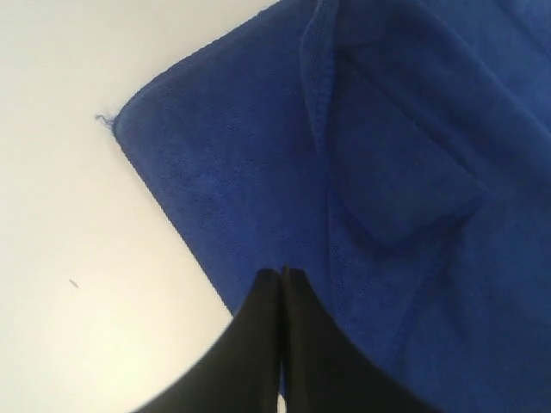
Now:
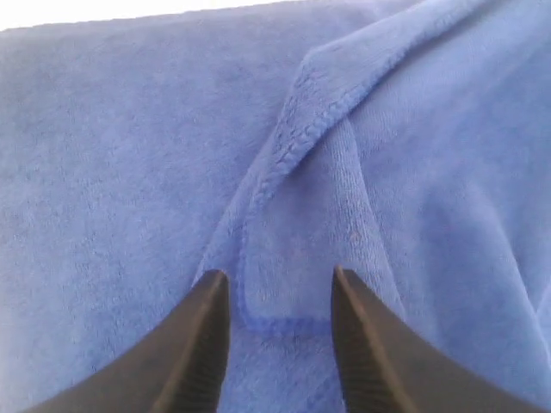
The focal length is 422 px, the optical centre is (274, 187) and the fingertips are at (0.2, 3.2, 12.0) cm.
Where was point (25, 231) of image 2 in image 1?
[219, 205]
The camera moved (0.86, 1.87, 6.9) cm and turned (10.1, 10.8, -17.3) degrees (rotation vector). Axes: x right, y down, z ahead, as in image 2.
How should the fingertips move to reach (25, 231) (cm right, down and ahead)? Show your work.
Match in image 1: (219, 205)
Lens distortion: small
Without the rotation = (219, 205) rotated by (-10.1, -10.8, 17.3) degrees = (119, 251)
Disparity in x = 119 - 25 = 94 px
Pixels from centre = 119 - 274 = -155 px
Depth = (focal length × move right - pixels from centre × move ahead) / disparity = (422 × 0.86 - (-155) × 6.9) / 94 = (362.92 - (-1069.5)) / 94 = 1432.42 / 94 = 15.2 cm
Right of the camera ≈ -8.8 cm
Down from the camera ≈ 1.6 cm
From the fingertips = (right, down, depth) - fingertips = (-8.8, 1.6, 15.2) - (0.2, 3.2, 12.0) = (-9.0, -1.6, 3.2) cm
Between the fingers? no
